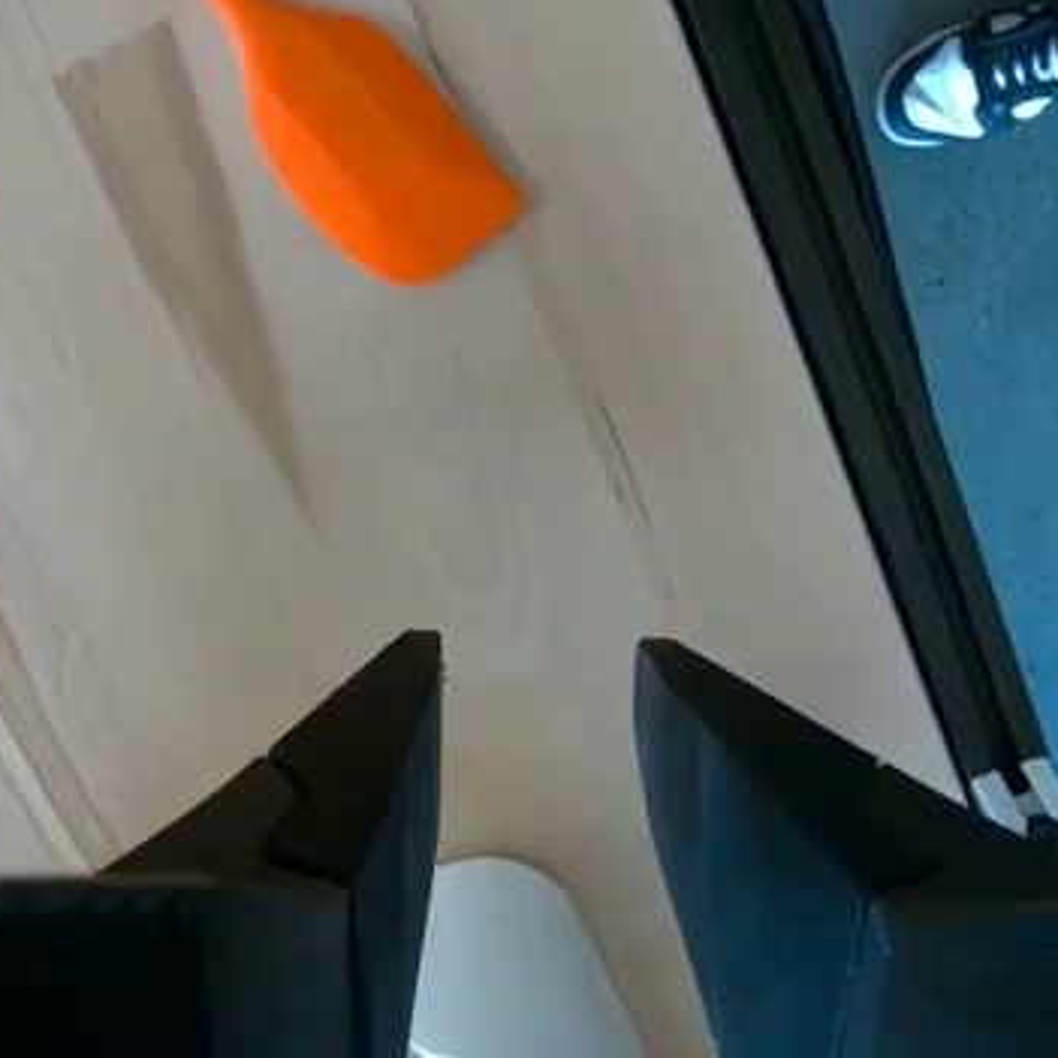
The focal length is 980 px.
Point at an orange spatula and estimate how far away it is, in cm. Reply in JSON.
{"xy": [351, 140], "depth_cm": 21.7}
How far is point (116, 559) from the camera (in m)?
0.254
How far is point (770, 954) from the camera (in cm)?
7.1
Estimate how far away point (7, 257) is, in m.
0.238
